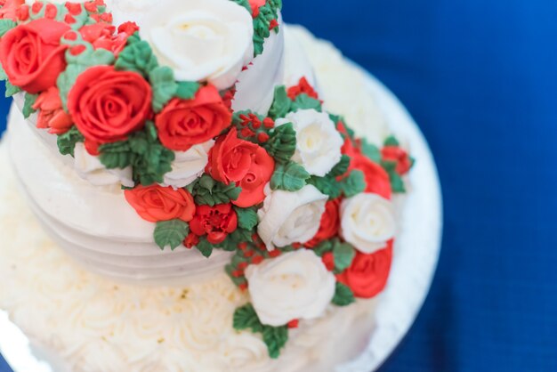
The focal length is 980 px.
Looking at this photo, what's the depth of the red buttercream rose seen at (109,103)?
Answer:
18.3 in
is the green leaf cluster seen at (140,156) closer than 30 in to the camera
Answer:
yep
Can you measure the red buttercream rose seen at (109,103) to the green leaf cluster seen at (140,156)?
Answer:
1.3 in
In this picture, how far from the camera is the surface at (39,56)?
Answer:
19.0 in
